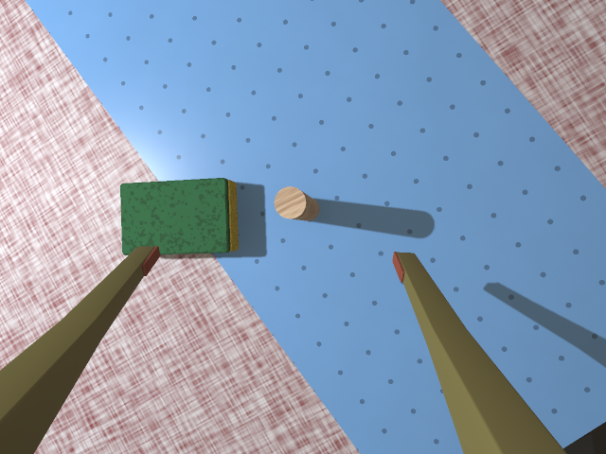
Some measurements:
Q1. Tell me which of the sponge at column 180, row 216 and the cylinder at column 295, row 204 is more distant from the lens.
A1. The sponge

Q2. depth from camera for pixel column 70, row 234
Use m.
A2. Approximately 0.315m

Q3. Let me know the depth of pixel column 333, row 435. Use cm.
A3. Approximately 28.2cm

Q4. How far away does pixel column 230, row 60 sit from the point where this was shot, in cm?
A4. Approximately 29.4cm

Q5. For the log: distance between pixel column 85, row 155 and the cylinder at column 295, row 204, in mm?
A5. Approximately 219mm

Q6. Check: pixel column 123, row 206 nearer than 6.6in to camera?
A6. Nope

